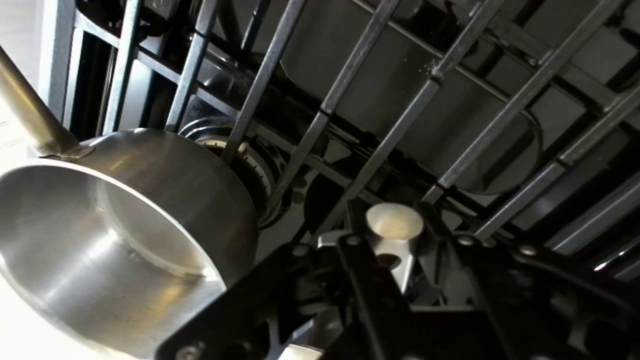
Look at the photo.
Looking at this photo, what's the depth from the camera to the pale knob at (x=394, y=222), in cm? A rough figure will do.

roughly 15 cm

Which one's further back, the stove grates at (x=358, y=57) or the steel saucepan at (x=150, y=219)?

the steel saucepan

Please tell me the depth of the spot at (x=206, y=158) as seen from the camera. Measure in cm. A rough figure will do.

roughly 28 cm

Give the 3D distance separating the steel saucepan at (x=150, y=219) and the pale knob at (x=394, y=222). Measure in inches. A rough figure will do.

roughly 11 in

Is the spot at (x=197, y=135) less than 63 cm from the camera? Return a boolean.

true

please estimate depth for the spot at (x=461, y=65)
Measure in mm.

roughly 262 mm

